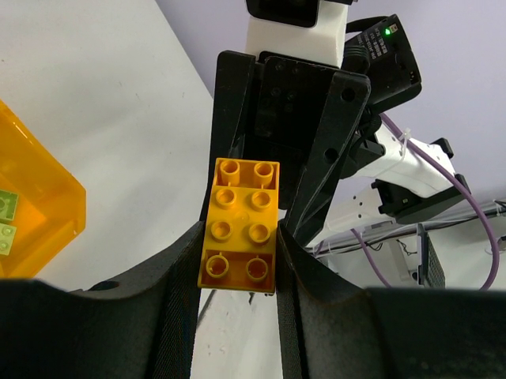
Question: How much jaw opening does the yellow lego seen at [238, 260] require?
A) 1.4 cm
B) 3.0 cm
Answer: B

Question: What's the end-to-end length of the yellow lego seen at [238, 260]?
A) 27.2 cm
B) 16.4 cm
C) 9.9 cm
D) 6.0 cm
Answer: D

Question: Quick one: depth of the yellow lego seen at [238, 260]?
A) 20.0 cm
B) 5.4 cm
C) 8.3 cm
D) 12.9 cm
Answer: D

